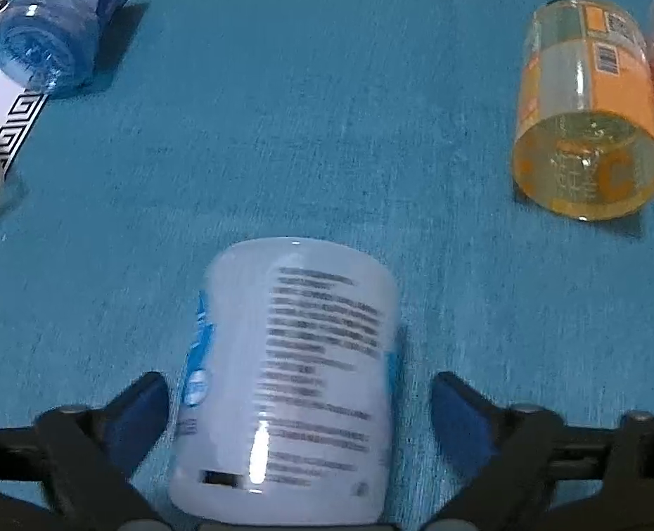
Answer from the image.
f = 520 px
Estimate how far the spot at pixel (295, 441) lies from the spot at pixel (311, 517) in the physical scene.
Answer: 1.8 cm.
What's the distance from my viewpoint to the spot at pixel (236, 96)?
Answer: 24.9 cm.
Is the spot at pixel (311, 517) nearer the camera than the spot at pixel (93, 265), or is it the reverse?
Answer: The spot at pixel (311, 517).
What distance is the spot at pixel (249, 423) from the camera at?
Answer: 11.3 cm.
How far into the scene is the spot at pixel (497, 225), counting from the camera?
Answer: 20.3 cm.
i need the depth for the spot at pixel (0, 522)
Answer: 5.1 cm.
